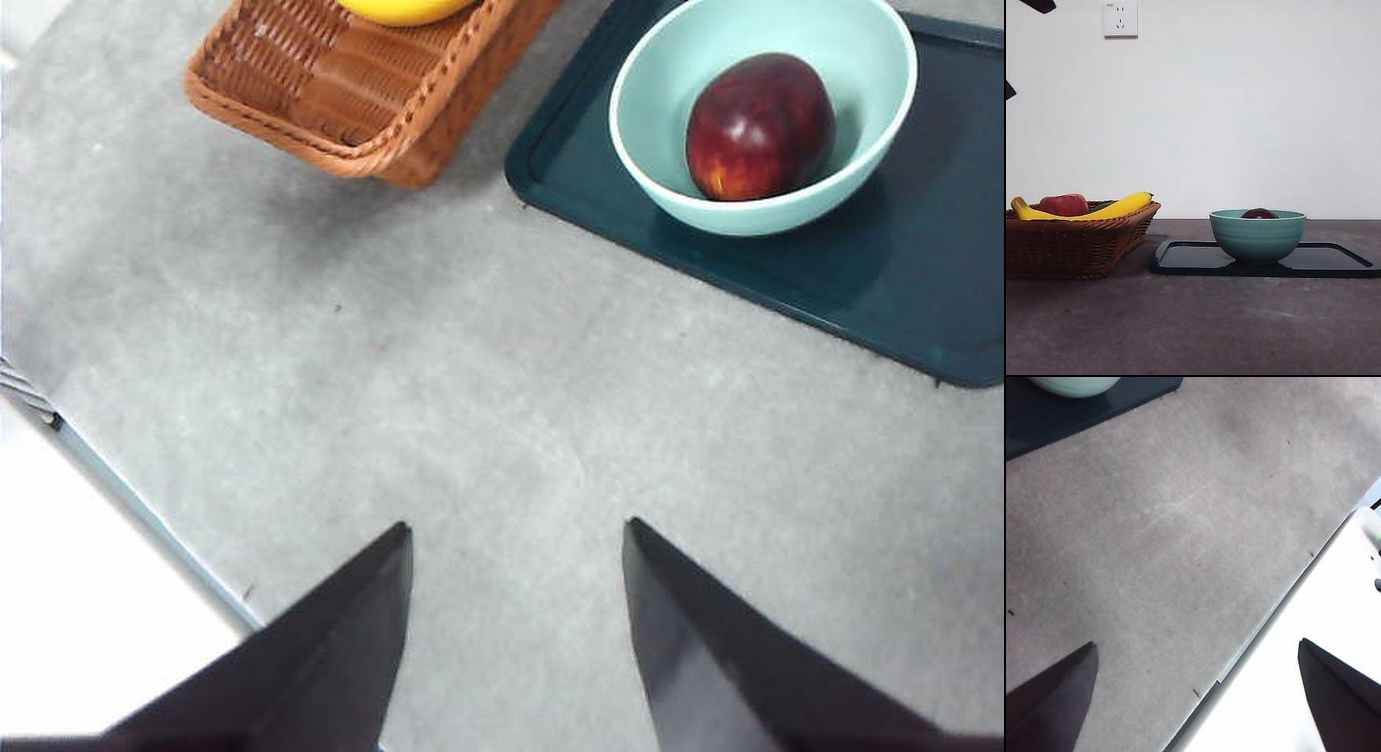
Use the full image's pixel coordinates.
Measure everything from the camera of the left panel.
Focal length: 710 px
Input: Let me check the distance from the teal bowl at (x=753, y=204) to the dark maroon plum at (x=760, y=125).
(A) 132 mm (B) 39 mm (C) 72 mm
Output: B
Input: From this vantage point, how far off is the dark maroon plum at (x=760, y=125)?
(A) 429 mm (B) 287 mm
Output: B
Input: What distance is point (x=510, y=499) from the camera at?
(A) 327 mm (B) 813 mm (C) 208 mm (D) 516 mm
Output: A
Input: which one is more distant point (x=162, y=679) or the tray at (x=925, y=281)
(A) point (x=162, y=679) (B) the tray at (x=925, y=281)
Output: A
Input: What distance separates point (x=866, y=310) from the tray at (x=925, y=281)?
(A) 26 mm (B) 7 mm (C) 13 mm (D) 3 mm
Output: A
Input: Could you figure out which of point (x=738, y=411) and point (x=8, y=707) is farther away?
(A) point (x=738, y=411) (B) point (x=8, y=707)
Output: B
